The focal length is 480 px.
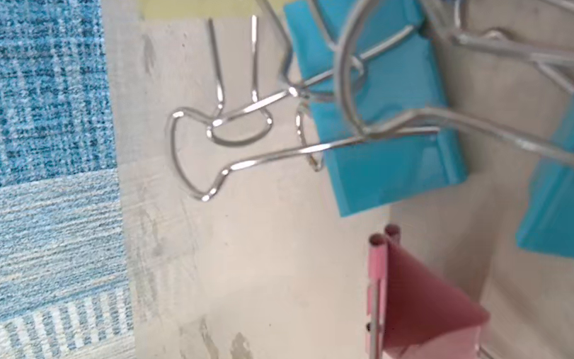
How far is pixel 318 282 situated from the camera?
0.626 ft

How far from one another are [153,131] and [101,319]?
287 millimetres

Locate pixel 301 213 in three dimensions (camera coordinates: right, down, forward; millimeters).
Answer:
(7, 13, 190)

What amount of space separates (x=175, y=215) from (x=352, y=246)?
170 millimetres

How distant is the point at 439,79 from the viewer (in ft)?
0.372

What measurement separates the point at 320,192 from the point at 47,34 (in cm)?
26.2

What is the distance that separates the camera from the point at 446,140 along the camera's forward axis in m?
0.110

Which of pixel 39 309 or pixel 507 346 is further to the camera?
pixel 39 309

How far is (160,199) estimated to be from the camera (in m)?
0.327

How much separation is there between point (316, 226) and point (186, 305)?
184mm

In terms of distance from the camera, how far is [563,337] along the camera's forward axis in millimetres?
102

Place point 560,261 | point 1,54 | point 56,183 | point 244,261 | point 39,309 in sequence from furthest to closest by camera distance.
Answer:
point 39,309
point 56,183
point 1,54
point 244,261
point 560,261

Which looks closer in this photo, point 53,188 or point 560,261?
point 560,261

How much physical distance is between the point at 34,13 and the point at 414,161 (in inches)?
12.28

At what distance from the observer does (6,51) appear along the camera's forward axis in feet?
1.150

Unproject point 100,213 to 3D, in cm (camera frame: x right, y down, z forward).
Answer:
(-15.6, 3.0, 45.1)

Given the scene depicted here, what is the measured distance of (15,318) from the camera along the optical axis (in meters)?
0.468

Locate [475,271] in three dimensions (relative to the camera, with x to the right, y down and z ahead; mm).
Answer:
(51, 23, 121)

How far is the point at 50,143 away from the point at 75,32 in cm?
8.2

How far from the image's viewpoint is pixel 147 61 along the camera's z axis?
0.935ft

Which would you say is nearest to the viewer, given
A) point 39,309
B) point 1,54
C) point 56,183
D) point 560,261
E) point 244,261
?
point 560,261

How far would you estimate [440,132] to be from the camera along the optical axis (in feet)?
0.360
